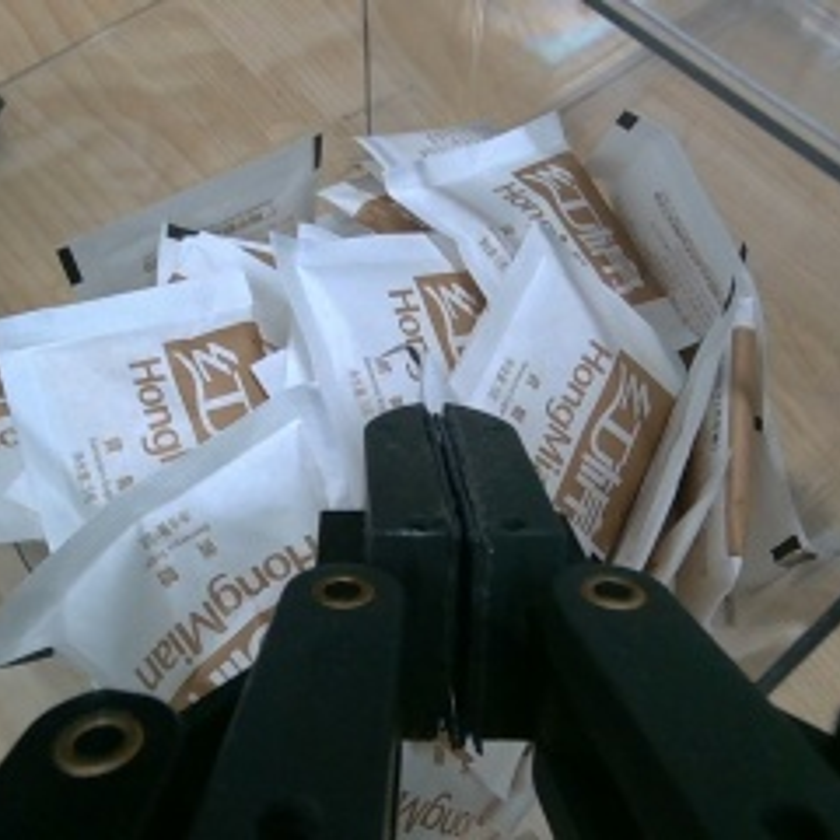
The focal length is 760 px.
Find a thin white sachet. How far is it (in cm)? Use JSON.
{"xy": [127, 365], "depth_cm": 14.4}
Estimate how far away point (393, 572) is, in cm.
7.9
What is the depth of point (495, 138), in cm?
18.4
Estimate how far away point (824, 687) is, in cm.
17.6
